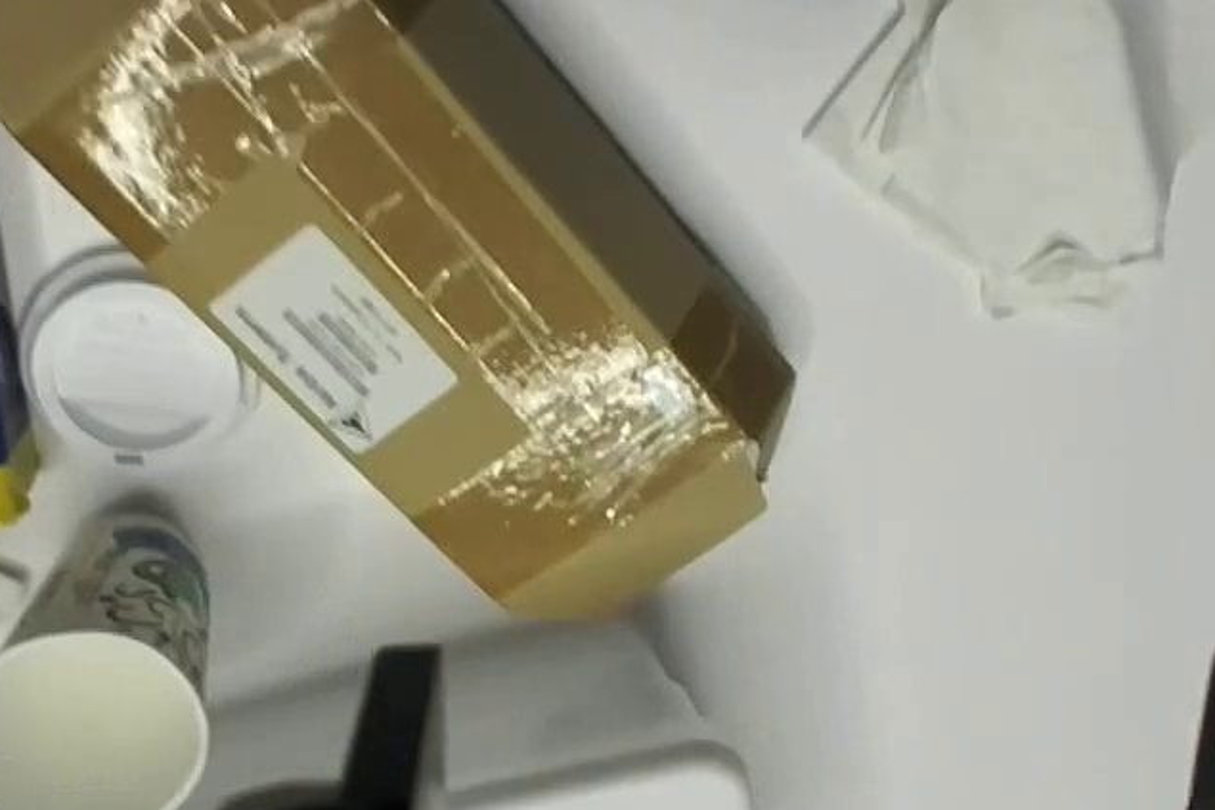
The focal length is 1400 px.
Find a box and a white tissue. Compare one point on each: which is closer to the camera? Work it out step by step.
Box: pixel (274, 83), depth: about 43.7 cm
White tissue: pixel (1022, 108), depth: about 51.4 cm
Comparison: 43.7 < 51.4
Answer: box
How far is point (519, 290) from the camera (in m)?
0.474
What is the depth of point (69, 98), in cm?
43.9
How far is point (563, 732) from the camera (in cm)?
53.3
